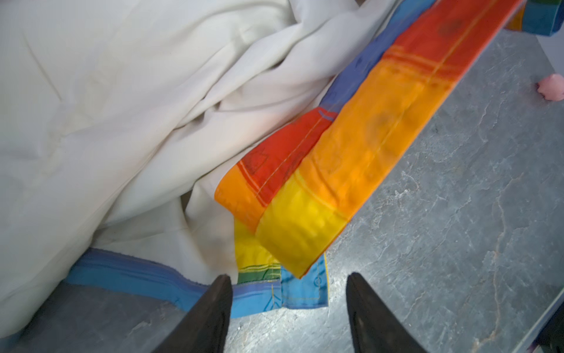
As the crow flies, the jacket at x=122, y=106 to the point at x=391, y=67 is 0.166 m.
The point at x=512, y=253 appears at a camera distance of 0.249 m.
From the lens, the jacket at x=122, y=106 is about 0.134 m away.
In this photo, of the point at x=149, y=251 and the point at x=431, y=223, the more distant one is the point at x=431, y=223.
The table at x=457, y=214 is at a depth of 0.238 m.
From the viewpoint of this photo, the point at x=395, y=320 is 0.069 m away.
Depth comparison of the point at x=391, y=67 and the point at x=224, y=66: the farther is the point at x=224, y=66.
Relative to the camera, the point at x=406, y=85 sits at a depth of 0.091 m.
